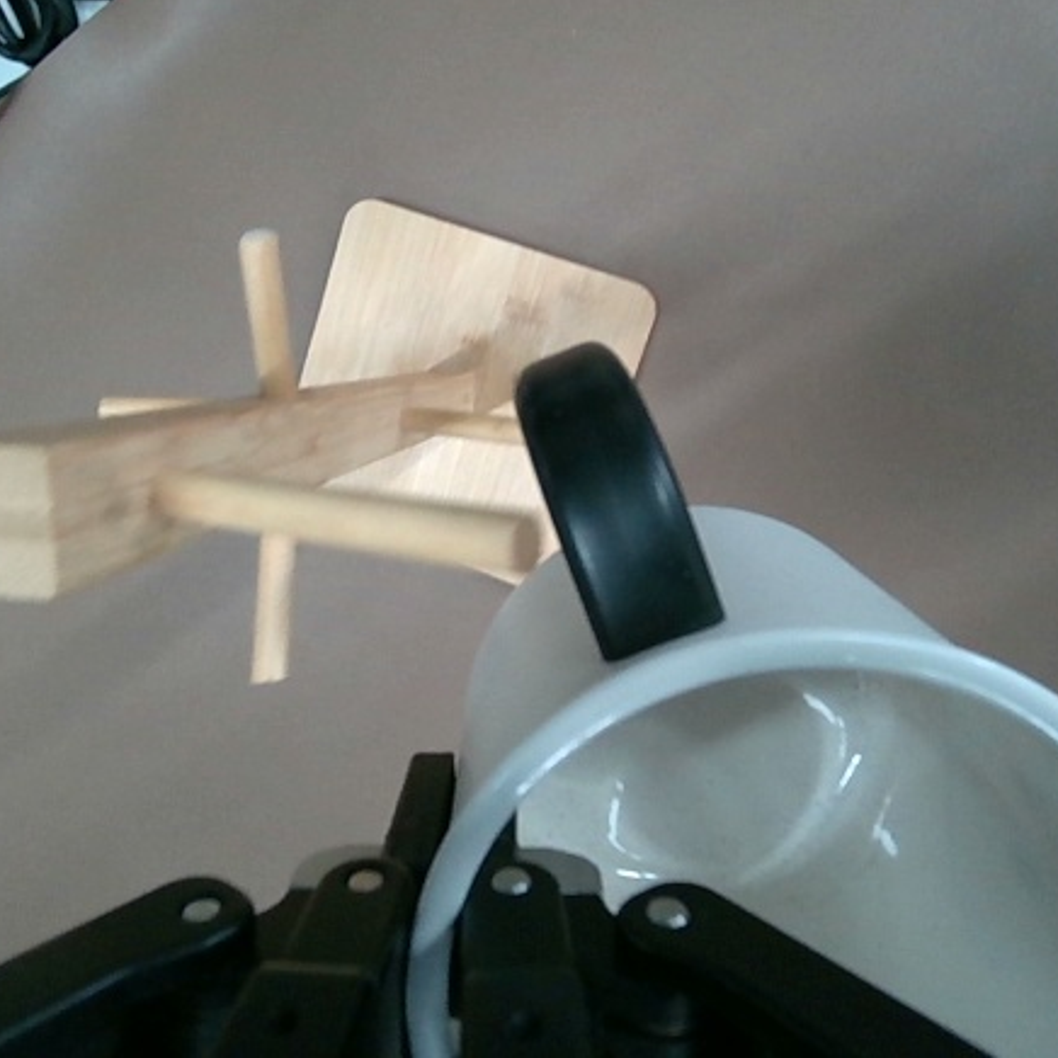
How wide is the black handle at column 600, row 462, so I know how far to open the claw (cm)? 1.5 cm
